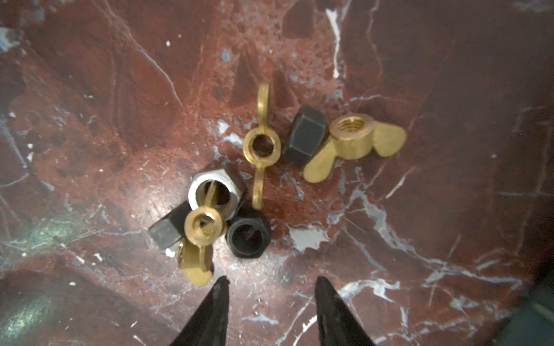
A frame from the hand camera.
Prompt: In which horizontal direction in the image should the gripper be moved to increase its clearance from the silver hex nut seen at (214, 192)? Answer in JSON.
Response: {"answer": "right"}

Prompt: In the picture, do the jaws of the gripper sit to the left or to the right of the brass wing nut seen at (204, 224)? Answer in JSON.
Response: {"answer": "right"}

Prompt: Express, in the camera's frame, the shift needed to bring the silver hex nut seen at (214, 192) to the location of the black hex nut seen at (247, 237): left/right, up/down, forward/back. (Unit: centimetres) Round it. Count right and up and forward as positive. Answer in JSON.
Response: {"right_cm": 1, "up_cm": -2, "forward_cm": 1}

